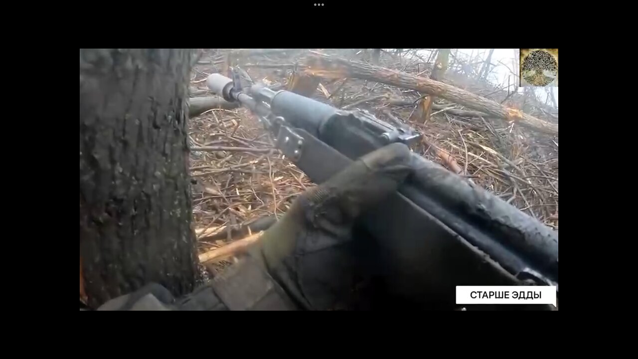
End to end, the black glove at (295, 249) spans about 27.7 centimeters.
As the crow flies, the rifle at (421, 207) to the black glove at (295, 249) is 11.1 centimeters.
